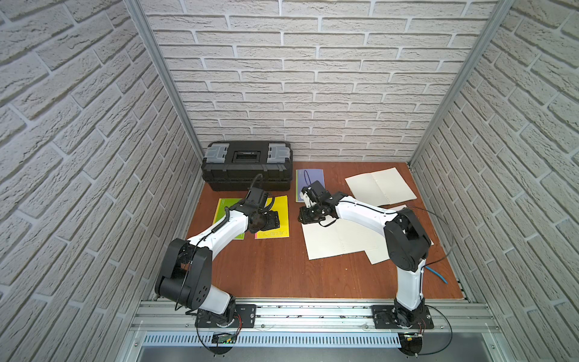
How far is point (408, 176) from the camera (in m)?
1.179
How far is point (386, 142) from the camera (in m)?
1.177
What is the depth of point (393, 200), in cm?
107.2
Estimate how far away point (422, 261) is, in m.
0.554
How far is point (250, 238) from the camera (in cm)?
94.2
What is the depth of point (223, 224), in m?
0.557
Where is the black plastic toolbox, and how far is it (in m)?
(230, 165), 0.971 m
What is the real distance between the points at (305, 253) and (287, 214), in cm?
19.8
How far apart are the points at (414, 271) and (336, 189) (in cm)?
63.1
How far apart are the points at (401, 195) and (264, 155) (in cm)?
70.3
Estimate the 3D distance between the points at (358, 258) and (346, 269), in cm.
7.1
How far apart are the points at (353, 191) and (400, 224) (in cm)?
54.5
